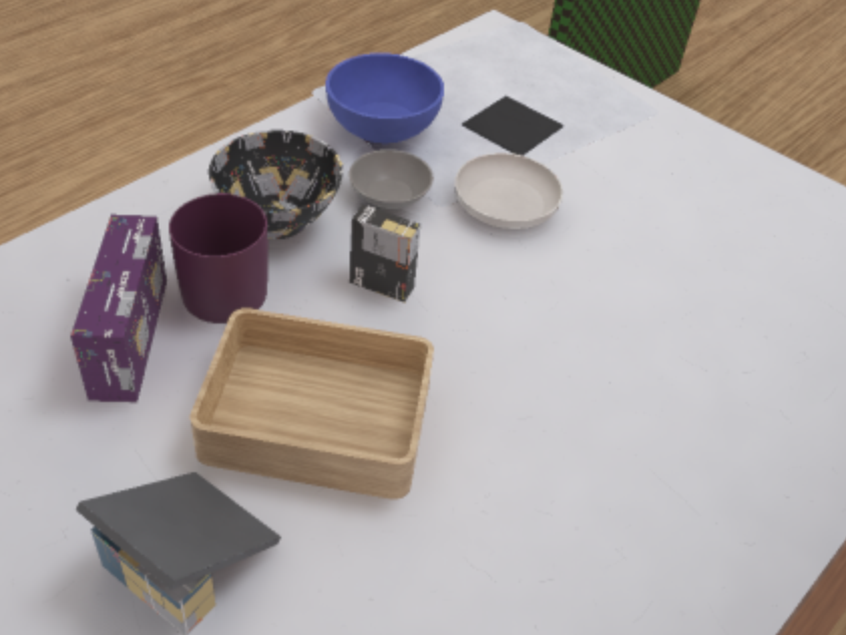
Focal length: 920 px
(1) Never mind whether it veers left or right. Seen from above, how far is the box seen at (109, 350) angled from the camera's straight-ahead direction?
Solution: 6°
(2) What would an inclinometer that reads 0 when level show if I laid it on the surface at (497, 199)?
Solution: 0°
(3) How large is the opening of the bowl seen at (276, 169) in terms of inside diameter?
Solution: 5.7 in
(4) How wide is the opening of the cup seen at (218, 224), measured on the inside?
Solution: 3.8 in
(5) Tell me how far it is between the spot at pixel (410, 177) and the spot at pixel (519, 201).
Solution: 5.5 in
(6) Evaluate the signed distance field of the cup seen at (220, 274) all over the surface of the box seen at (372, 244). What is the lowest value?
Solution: 3.5 in
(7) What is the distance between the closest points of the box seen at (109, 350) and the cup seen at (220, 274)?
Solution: 0.6 in
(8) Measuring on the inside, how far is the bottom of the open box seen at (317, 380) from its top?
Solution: 2.0 in
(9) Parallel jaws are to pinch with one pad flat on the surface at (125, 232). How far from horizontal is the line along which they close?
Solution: 90°
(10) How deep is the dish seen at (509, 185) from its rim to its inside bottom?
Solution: 1.0 in
